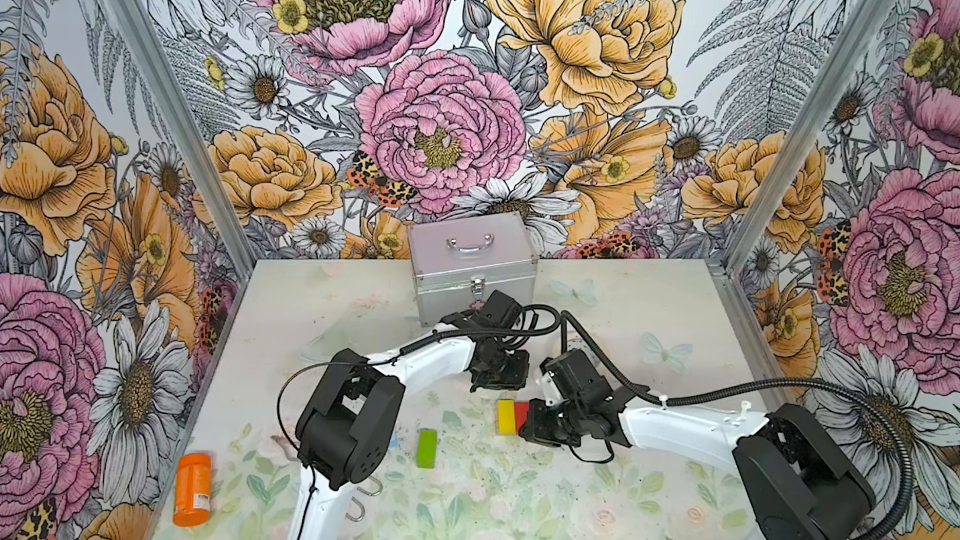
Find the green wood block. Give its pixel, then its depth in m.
(428, 442), 0.939 m
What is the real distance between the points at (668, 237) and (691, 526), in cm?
66.7
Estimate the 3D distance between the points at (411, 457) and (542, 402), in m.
0.265
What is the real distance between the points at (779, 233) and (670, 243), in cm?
23.1
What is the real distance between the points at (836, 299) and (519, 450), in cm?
65.0
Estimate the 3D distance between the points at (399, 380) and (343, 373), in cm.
6.3
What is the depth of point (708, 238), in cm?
123.8
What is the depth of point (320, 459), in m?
0.592
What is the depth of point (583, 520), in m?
0.855
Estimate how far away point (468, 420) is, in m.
0.971
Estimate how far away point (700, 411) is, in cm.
57.9
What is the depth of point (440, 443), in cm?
94.3
